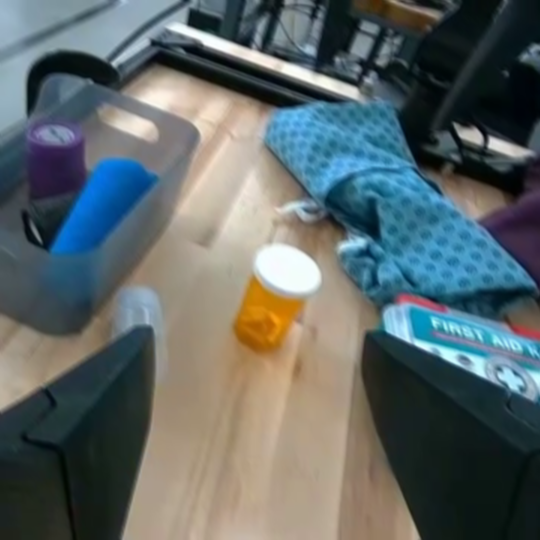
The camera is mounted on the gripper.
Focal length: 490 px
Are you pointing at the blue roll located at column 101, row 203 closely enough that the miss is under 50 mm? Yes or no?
no
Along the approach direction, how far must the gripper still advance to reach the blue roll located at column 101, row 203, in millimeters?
It's 222 mm.
